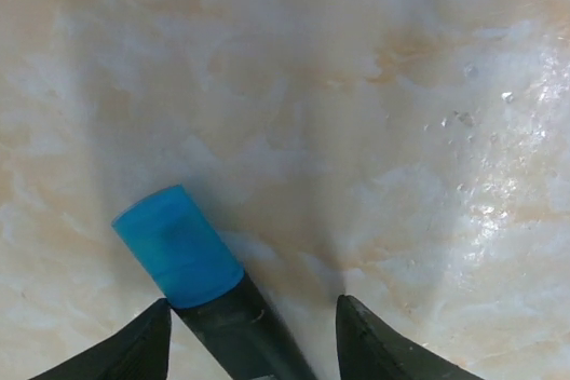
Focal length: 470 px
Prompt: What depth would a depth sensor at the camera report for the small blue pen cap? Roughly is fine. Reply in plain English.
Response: Close to 13 centimeters.

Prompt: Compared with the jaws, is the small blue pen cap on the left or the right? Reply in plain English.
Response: Left, as far as I can tell.

